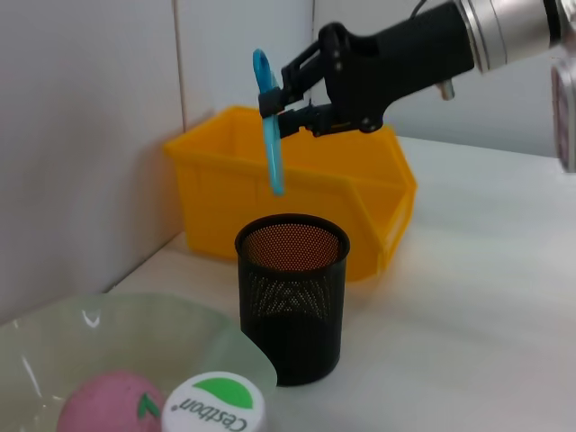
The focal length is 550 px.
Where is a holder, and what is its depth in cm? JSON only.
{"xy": [292, 296], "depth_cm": 37.0}
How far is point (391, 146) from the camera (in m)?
0.56
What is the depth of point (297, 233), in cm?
43.3
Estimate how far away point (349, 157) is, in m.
0.58
